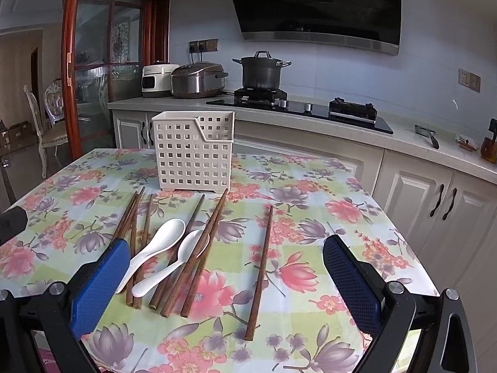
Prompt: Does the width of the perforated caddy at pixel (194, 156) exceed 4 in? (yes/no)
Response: yes

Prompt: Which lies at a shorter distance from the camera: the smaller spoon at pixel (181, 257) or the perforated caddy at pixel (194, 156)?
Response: smaller spoon

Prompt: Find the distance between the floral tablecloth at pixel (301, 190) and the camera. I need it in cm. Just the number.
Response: 48

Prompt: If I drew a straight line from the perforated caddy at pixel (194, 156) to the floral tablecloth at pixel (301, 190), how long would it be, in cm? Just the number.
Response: 23

